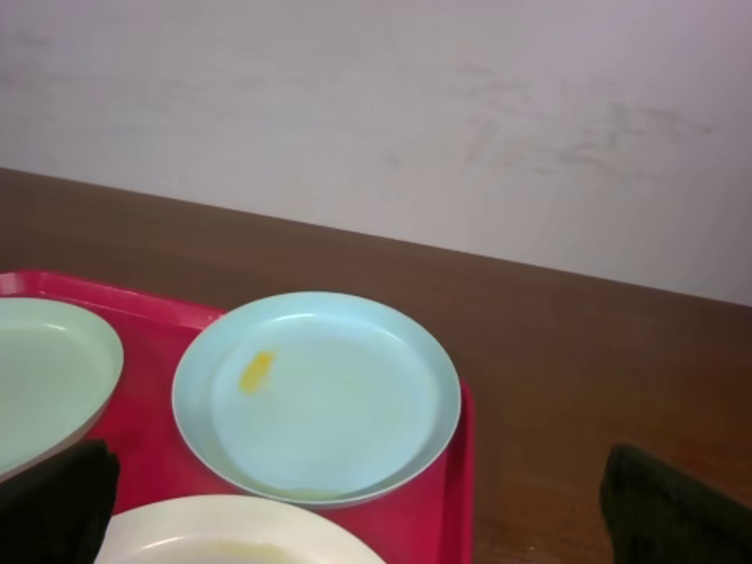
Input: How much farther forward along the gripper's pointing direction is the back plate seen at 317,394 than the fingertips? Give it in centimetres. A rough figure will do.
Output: 22cm or so.
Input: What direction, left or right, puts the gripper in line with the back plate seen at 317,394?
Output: Left for the back plate seen at 317,394.
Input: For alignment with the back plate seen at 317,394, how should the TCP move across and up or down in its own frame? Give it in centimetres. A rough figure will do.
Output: The gripper should go 3cm left and 15cm down.
